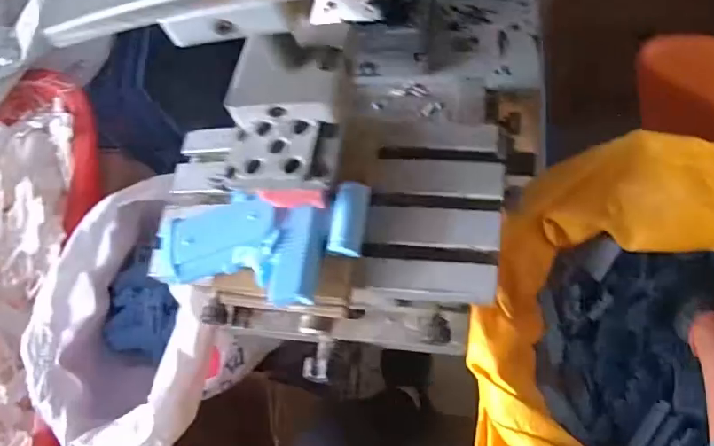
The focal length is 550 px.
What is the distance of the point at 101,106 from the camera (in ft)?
3.747

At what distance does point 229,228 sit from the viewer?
1.072ft

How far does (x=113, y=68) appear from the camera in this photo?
1.110m

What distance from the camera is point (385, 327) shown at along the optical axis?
38.5 cm

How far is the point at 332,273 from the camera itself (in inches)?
12.74

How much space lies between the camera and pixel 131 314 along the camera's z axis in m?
0.898

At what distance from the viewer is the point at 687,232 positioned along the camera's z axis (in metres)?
0.426

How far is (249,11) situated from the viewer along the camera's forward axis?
0.218 metres

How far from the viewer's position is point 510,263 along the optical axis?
462 mm

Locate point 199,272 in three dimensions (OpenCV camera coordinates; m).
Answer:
(-0.098, 0.029, 0.328)
